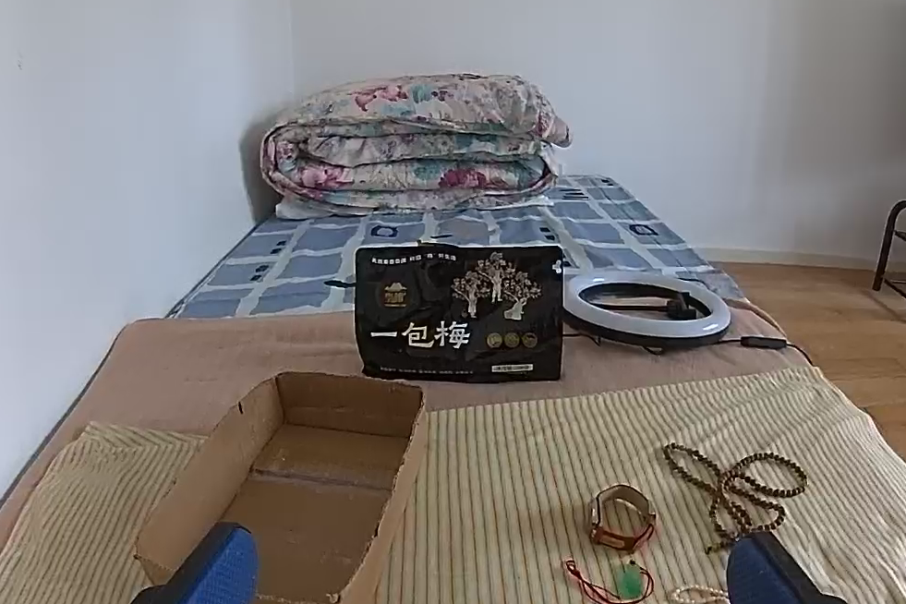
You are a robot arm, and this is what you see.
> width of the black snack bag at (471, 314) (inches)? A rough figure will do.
6 in
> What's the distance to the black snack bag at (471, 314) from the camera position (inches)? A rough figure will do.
25 in
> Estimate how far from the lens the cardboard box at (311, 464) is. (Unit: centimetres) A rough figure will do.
51 cm
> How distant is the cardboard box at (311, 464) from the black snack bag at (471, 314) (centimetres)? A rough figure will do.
24 cm
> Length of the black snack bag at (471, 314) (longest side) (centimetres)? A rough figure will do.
23 cm
